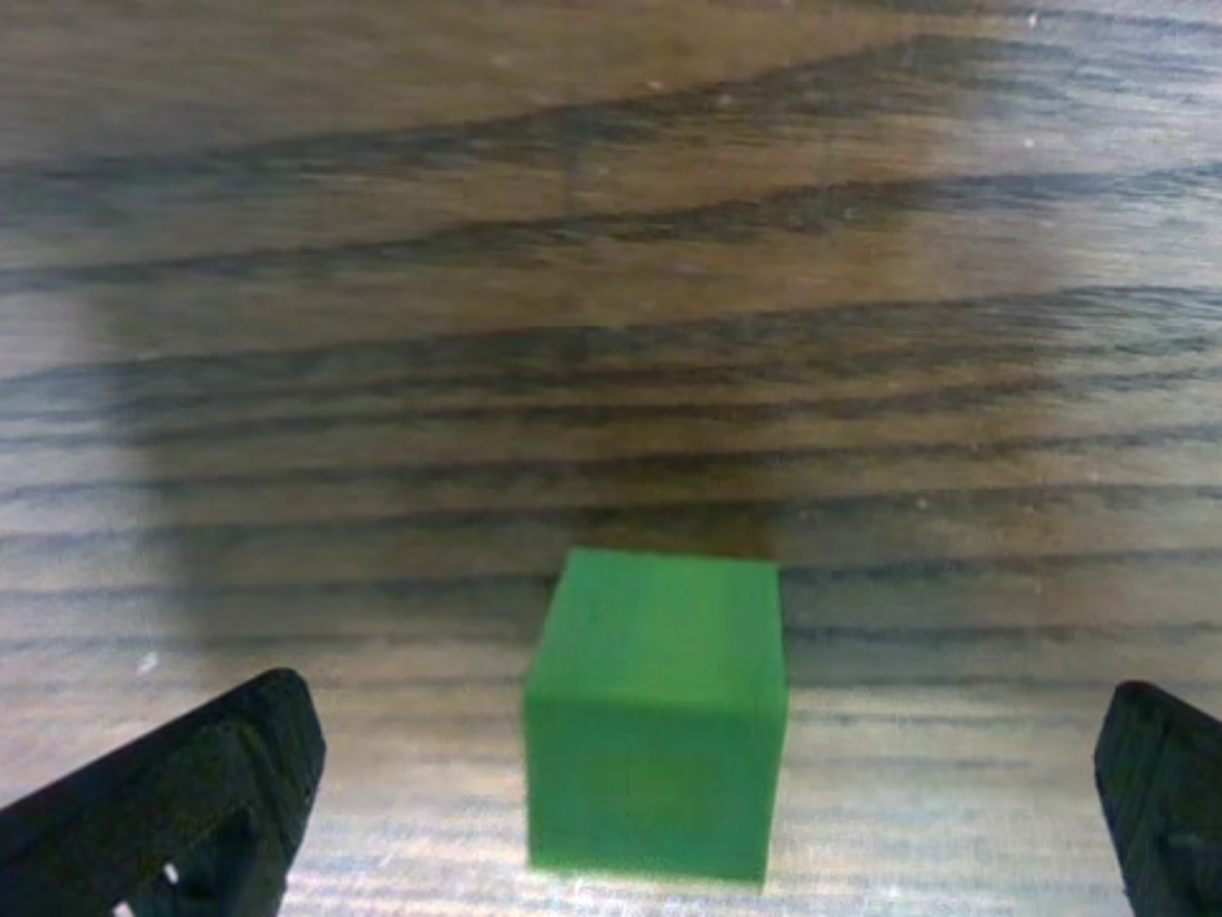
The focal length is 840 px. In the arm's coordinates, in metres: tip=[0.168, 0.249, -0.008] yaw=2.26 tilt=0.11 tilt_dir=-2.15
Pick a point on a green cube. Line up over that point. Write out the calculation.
Green cube: pixel (653, 714)
Spot straight below the gripper: (706, 723)
Offset right in the image ~ -0.004 m
Offset up in the image ~ 0.014 m
Image right, in the arm's axes = (cos(yaw), sin(yaw)) = (cos(2.26), sin(2.26)) = (-0.636, 0.772)
Image up, in the arm's axes = (-sin(yaw), cos(yaw)) = (-0.772, -0.636)
Move = offset right * image right + offset up * image up = -0.004 * (-0.636, 0.772) + 0.014 * (-0.772, -0.636) = (-0.008, -0.012) m
Target = tip + move = (0.168, 0.249) + (-0.008, -0.012) = (0.160, 0.237) m
Length of the move = sqrt((-0.008)**2 + (-0.012)**2) = 0.014 m
Already lined up (within 0.02 m)? 0.014 < 0.02, so yes
